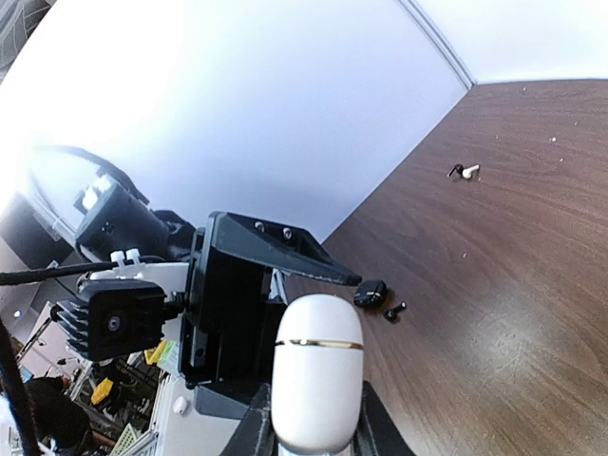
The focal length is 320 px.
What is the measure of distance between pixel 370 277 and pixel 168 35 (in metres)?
0.663

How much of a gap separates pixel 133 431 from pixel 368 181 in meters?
1.155

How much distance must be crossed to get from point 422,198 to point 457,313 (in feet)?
0.887

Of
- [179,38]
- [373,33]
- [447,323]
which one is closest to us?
[447,323]

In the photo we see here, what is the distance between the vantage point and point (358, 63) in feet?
2.270

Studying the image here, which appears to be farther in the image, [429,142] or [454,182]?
[429,142]

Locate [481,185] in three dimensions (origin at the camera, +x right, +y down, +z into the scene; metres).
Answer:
(0.271, -0.063, 0.456)

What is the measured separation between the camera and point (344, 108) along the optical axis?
716 mm

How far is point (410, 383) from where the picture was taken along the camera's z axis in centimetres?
32.2

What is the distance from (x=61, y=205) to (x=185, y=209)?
34.7cm

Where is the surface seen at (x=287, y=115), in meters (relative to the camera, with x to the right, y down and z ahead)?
(-0.048, -0.249, 0.697)

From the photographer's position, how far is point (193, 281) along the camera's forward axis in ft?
0.596

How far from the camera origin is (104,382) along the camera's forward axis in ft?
8.351

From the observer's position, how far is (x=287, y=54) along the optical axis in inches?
25.83

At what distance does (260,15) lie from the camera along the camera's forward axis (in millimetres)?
618

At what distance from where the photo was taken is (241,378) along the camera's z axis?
0.191 meters

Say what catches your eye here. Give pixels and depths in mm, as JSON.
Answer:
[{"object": "white earbud", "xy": [466, 172], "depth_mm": 489}, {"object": "small black case", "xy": [369, 294], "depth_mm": 457}, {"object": "black earbud", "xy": [395, 311], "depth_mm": 422}, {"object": "brown table", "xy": [513, 285], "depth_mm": 304}]

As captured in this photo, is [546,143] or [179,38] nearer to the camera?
[546,143]
